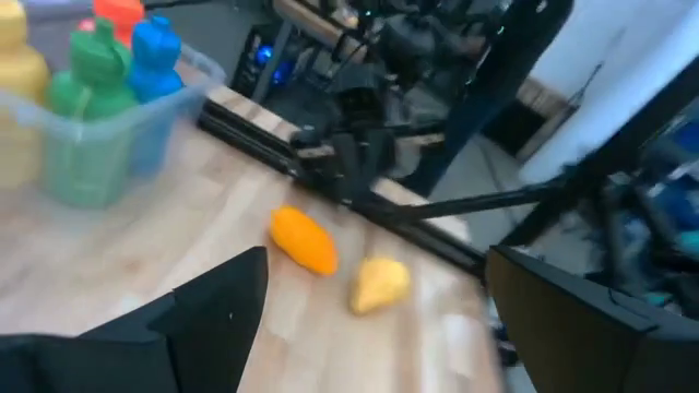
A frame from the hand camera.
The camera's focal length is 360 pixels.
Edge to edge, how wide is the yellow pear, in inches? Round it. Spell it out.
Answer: Three inches.
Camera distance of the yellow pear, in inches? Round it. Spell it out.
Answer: Nineteen inches.
